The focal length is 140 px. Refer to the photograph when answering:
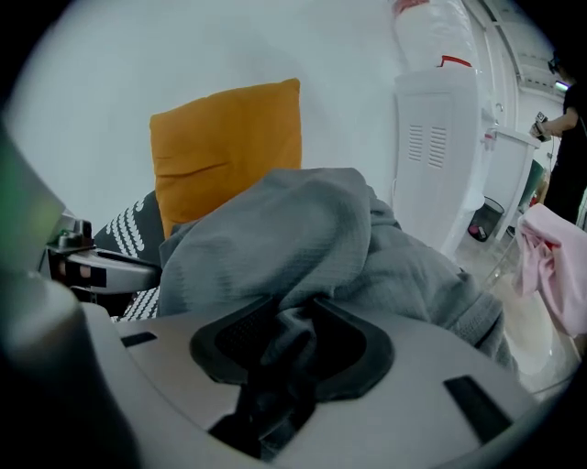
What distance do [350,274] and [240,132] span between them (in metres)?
0.274

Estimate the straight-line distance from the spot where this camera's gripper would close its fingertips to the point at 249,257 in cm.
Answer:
4.3

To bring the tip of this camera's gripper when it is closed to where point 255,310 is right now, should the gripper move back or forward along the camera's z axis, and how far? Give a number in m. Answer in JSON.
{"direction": "back", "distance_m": 0.034}

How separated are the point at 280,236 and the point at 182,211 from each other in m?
0.245

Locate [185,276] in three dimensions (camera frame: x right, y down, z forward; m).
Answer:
(-0.096, 0.040, 0.100)

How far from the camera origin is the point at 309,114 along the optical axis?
33.2cm

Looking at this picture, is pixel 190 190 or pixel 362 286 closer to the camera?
pixel 362 286

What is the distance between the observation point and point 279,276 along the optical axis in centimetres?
10.1

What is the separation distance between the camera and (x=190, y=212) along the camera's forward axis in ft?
0.759

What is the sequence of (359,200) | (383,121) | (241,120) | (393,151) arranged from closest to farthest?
(359,200)
(241,120)
(383,121)
(393,151)

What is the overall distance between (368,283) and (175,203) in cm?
33.9

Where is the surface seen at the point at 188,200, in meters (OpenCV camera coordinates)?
(-0.204, -0.058, 0.225)

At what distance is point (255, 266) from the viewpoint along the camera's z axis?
105 mm

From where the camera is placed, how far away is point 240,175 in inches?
8.72

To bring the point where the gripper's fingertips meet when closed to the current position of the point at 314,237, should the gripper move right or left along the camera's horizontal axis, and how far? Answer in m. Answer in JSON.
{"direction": "right", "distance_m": 0.022}

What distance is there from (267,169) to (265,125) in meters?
0.087

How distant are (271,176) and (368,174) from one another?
44.7 centimetres

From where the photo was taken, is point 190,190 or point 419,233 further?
point 419,233

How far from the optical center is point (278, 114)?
217 mm

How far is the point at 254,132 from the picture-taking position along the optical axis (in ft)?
0.700

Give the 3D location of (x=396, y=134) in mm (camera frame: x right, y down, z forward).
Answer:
(366, -350, 376)

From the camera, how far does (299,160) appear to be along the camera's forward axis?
0.262m

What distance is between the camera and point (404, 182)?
1.420ft

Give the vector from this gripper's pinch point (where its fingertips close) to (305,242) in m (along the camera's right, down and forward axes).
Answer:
(0.015, -0.044, 0.002)

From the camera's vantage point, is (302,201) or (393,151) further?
(393,151)

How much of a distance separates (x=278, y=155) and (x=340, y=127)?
0.284 meters

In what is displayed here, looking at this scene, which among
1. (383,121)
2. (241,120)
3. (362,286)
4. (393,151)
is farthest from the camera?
(393,151)
